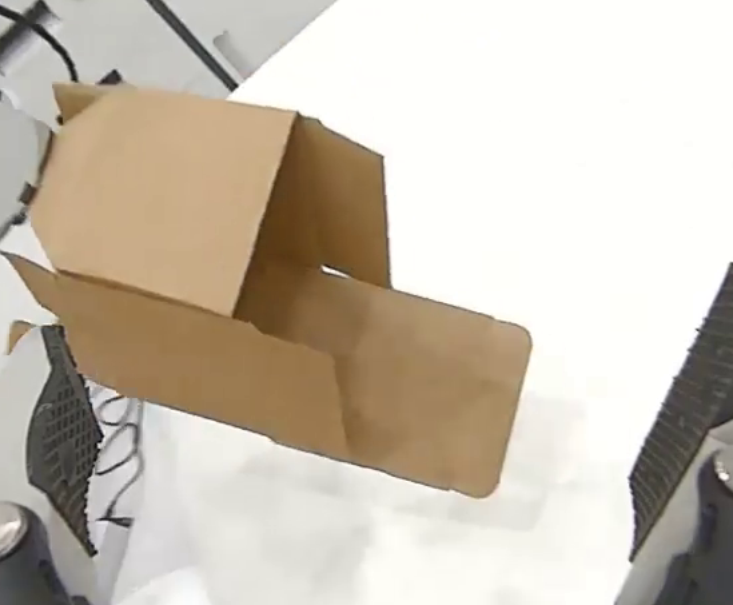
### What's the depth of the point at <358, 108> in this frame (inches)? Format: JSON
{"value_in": 25.0}

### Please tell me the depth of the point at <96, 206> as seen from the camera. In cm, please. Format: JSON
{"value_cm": 25.5}

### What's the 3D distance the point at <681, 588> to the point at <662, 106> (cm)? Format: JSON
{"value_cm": 41.5}

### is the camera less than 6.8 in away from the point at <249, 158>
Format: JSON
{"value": false}

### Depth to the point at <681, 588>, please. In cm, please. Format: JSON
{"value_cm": 7.1}

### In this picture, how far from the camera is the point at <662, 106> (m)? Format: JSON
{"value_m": 0.416}

